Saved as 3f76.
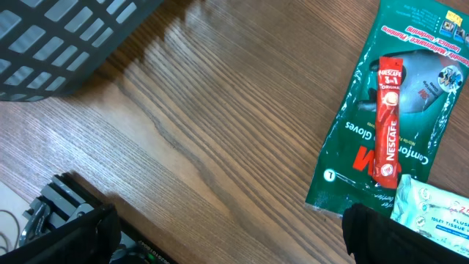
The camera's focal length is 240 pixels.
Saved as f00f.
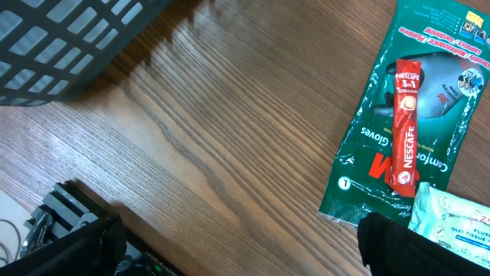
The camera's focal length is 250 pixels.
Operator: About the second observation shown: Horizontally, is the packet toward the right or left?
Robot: right
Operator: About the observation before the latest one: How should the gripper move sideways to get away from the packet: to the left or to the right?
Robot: left
